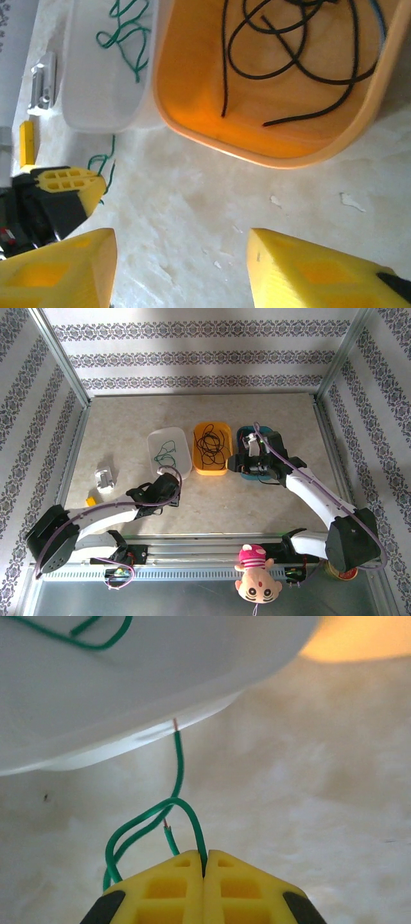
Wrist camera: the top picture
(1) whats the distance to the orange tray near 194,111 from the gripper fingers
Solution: 6.7 inches
